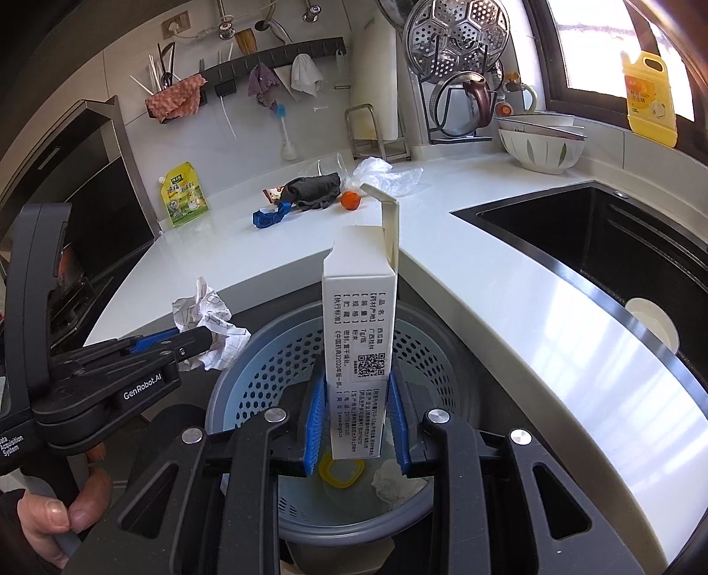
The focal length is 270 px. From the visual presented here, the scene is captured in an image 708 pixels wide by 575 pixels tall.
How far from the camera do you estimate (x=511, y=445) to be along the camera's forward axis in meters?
0.060

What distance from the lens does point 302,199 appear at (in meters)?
0.430

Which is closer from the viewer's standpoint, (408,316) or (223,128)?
(408,316)

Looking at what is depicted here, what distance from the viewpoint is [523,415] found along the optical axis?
156mm

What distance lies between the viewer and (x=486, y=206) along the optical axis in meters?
0.315

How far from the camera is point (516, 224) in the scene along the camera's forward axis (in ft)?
1.071

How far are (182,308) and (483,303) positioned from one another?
22.1 centimetres

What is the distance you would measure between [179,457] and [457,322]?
0.652ft

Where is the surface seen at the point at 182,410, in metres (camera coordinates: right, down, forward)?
(-0.242, 0.151, 0.303)

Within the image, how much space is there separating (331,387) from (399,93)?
69.8 cm

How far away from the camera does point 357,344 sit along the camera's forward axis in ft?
0.311

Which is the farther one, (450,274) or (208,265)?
(208,265)

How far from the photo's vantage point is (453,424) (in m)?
0.072

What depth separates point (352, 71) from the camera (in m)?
0.582

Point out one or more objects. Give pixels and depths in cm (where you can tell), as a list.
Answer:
- upright white carton (359, 350): 9.6 cm
- yellow ring (341, 472)

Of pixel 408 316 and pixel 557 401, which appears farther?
pixel 408 316

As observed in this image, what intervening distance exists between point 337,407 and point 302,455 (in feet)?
0.157

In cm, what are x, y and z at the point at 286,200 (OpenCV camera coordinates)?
(-11.5, -17.1, 42.7)
